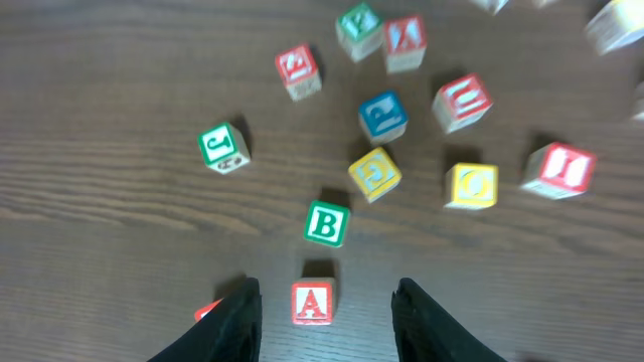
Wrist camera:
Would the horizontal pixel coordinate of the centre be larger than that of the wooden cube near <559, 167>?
no
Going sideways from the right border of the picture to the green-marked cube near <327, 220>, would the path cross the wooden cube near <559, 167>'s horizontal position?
yes
